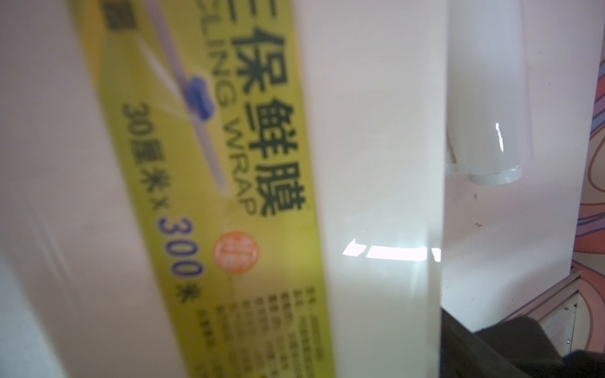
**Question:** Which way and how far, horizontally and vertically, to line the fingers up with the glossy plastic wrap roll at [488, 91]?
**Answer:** Right 5.6 in, then up 3.0 in

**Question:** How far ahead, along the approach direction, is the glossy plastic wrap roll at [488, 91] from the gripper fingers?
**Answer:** 4.5 in

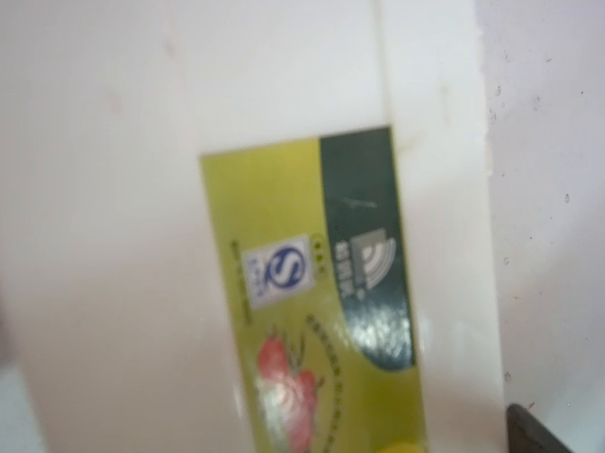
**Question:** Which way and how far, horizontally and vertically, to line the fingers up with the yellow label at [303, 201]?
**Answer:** Left 0.1 in, then up 2.5 in

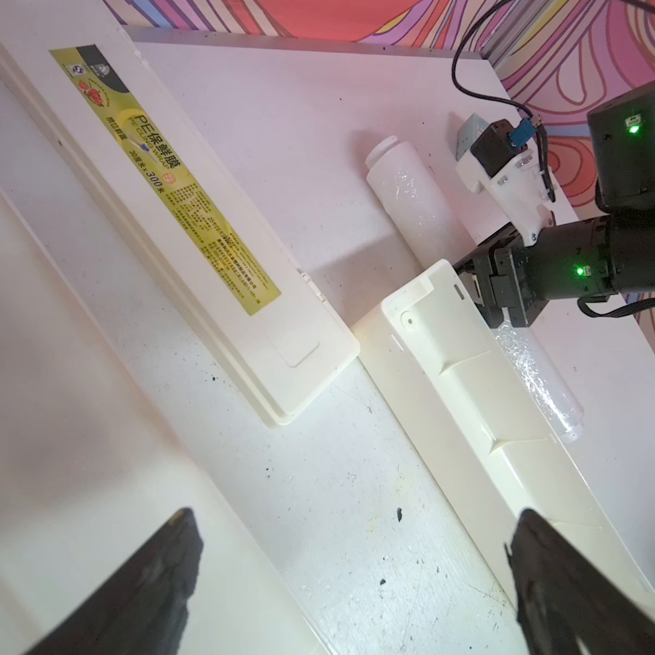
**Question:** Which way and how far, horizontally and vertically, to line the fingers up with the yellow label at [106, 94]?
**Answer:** Left 6.6 in, then up 4.2 in

